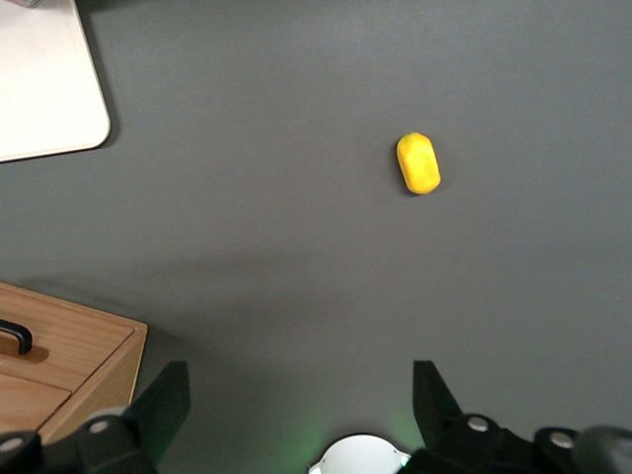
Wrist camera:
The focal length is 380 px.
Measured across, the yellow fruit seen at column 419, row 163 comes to 4.7 centimeters.
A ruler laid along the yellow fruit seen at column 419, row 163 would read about 8.1 centimeters.
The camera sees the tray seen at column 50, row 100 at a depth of 49.5 centimeters.
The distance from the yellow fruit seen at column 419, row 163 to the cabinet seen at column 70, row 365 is 50.4 centimeters.
